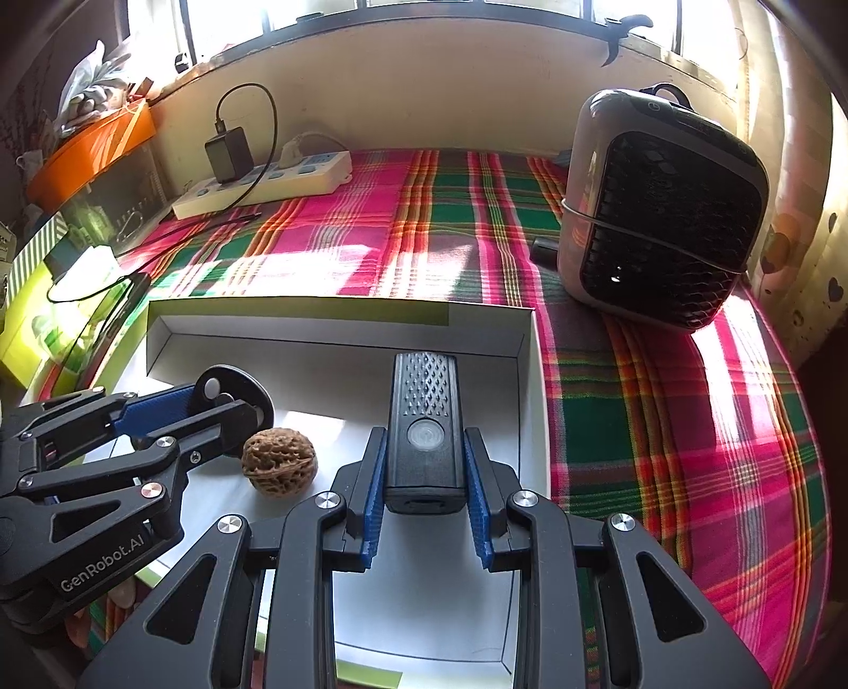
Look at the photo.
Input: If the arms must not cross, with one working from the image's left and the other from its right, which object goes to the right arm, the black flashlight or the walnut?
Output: the black flashlight
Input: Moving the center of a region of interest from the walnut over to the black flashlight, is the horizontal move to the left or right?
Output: right
